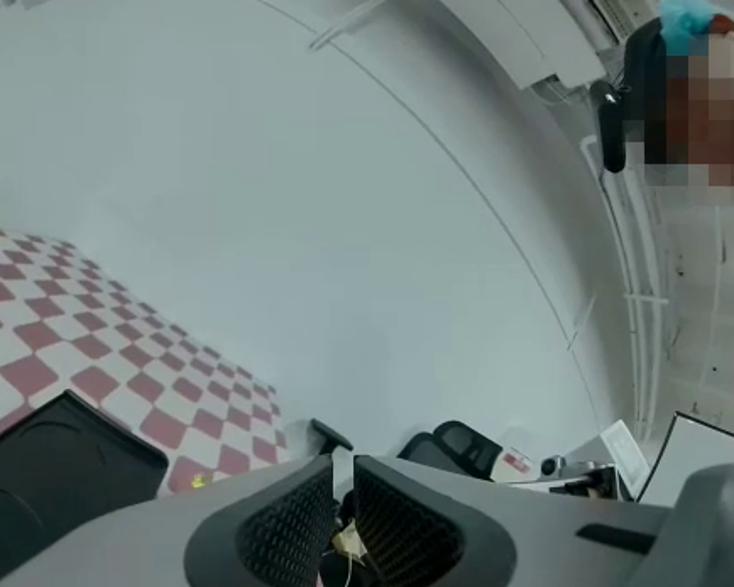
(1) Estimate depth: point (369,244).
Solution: roughly 41.8 inches
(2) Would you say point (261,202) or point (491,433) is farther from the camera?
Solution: point (491,433)
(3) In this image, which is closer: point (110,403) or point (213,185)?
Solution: point (110,403)
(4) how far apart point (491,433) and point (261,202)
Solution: roughly 71.7 inches
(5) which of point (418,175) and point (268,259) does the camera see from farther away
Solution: point (418,175)
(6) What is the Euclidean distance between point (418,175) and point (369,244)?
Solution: roughly 16.8 inches
